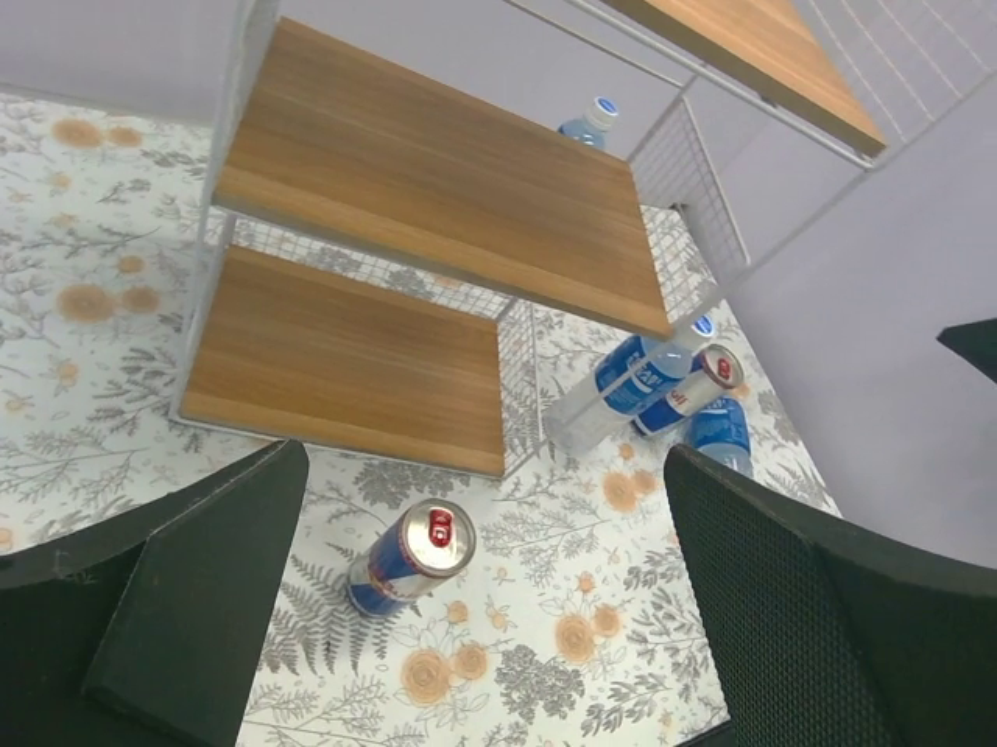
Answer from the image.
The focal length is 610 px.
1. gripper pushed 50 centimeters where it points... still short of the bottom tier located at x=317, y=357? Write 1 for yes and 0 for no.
0
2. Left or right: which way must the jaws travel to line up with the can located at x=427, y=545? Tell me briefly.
It's left for the can located at x=427, y=545.
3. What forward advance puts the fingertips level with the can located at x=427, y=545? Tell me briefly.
Looks like 8.4 centimeters.
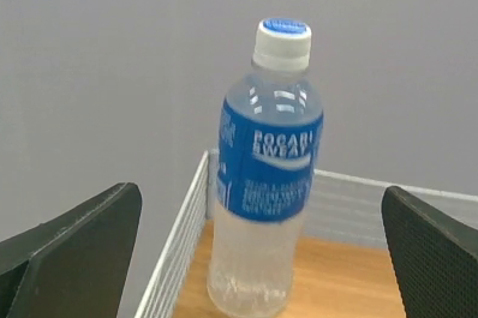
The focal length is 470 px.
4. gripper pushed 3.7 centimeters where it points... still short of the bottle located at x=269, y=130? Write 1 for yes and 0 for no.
1
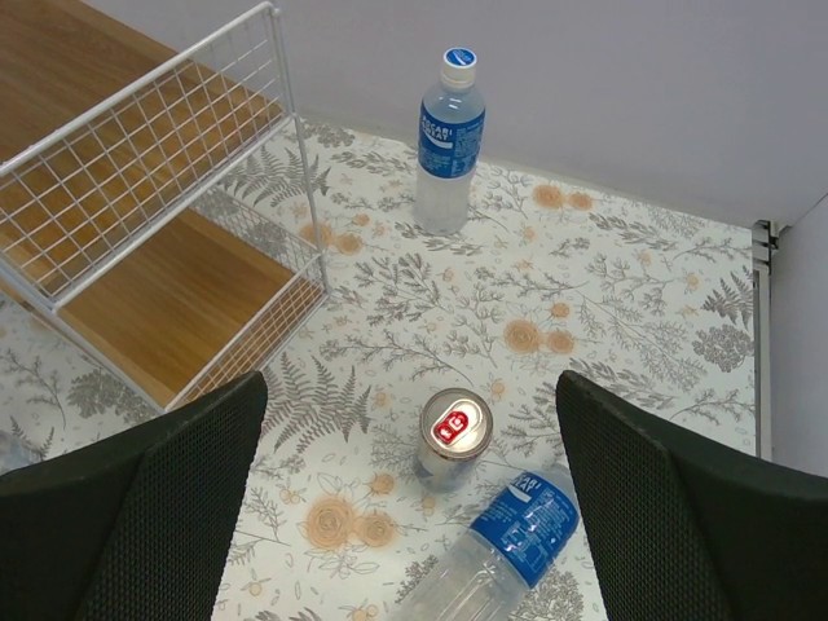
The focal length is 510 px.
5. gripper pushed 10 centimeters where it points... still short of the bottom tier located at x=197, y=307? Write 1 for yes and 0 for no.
1
